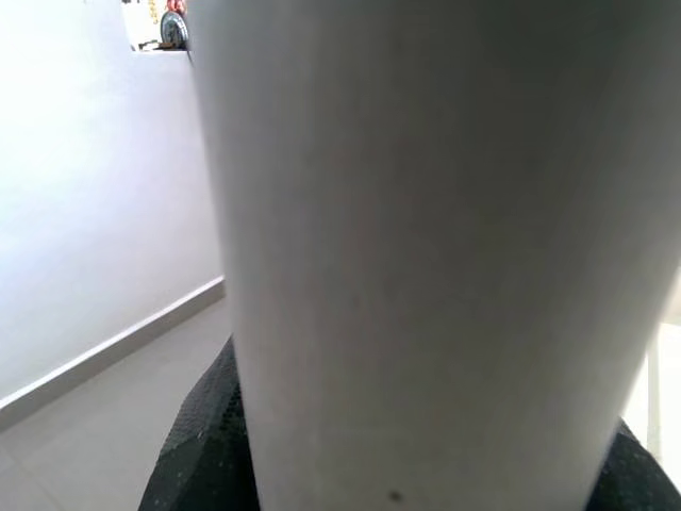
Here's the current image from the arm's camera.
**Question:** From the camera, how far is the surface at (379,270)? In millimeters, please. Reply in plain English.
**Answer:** Measured from the camera, the surface at (379,270) is 56 mm away.

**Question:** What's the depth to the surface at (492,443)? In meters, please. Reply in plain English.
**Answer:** The range from the camera to the surface at (492,443) is 0.061 m.

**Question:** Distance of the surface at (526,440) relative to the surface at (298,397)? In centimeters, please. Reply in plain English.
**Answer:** The vector from the surface at (298,397) to the surface at (526,440) has a length of 3.3 cm.

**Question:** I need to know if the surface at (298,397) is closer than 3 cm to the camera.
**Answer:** no

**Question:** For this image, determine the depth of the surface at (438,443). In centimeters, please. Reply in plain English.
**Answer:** In this image, the depth of the surface at (438,443) is roughly 6.1 cm.

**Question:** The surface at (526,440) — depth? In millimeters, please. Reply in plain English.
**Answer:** The surface at (526,440) lies at roughly 61 mm from the camera.

